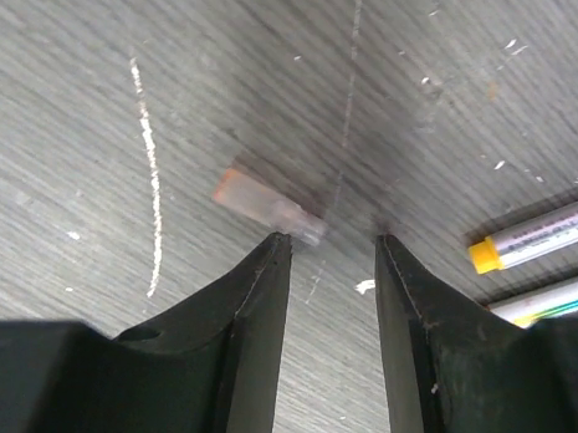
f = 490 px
Input: If the gripper visits the white scratch near <134, 66> and then comes home, is the homeward part of the trip rightward as seen from the wrist camera?
Output: Yes.
Input: After mirroring the image horizontally, which of the two has the smaller x coordinate, the small translucent pen cap near <239, 192> or the white scratch near <134, 66>?
Output: The small translucent pen cap.
